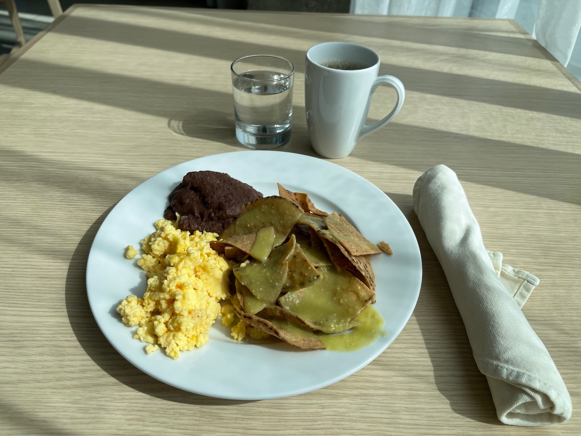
Q: How much jaw opening does the white coffee mug located at (342, 96) require?
A. 5.4 centimetres
B. 11.6 centimetres
A: B
Q: Estimate how far from the lens the scrambled egg located at (177, 290) is.
A. 26.1 centimetres
B. 44.8 centimetres
A: B
Q: Tell which is farther away: the white cloth napkin located at (490, 306) or the glass of water located at (262, 100).
A. the white cloth napkin
B. the glass of water
A: B
Q: how long the glass of water located at (262, 100) is?
A. 10.0 centimetres
B. 18.6 centimetres
A: A
Q: Tell me how long the tortilla chip located at (283, 331) is, end to end.
A. 3.7 centimetres
B. 7.2 centimetres
A: B
Q: Am I right that the glass of water located at (262, 100) is wider than 10 centimetres?
A. No
B. Yes
A: A
